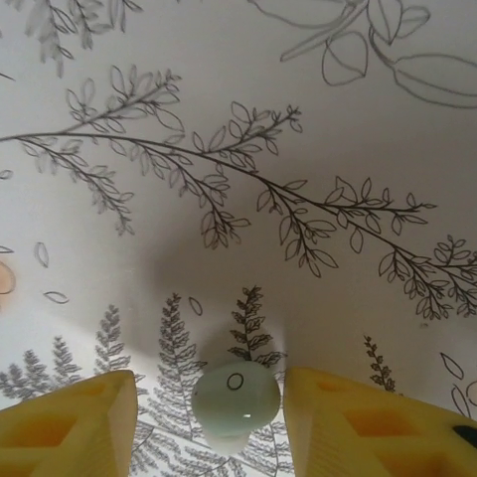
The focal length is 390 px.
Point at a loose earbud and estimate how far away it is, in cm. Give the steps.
Pixel: (235, 396)
Edge pixels: (199, 423), (278, 384)
Apparent size = sqrt((278 - 199)^2 + (423 - 384)^2) = 88 px
Real size ≈ 2.1 cm
Depth = focal length * real size / apparent size = 390 * 2.1 / 88 = 9.3 cm
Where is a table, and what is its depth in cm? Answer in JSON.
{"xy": [302, 149], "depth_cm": 8.0}
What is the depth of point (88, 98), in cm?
8.7
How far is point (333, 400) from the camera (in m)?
0.07
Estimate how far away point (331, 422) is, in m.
0.07
